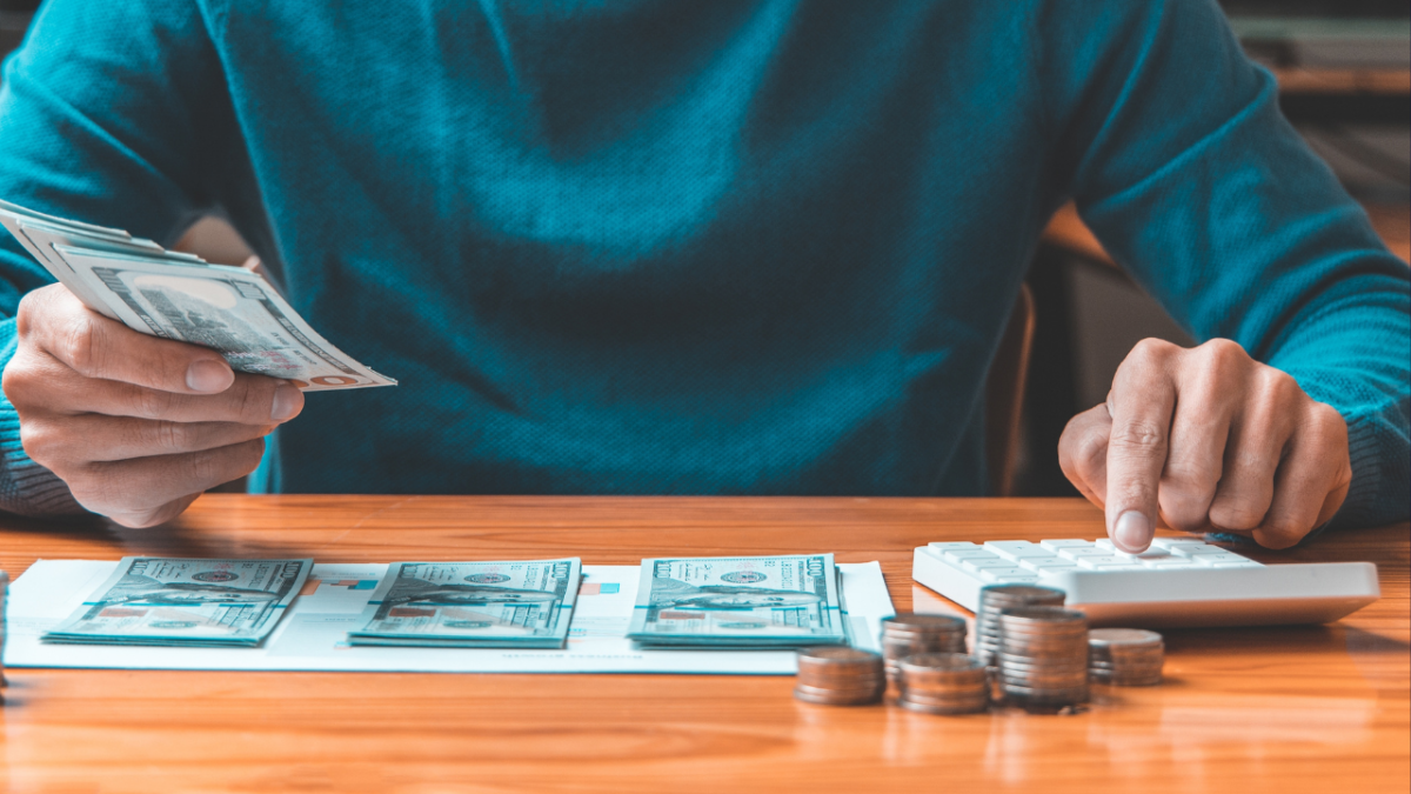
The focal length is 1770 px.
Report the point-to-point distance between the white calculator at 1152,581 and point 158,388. I get 40.4 centimeters.
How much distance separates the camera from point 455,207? Roughly 103.5 centimeters.
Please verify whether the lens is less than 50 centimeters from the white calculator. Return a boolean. false
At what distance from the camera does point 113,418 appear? 76.9 centimeters or so.
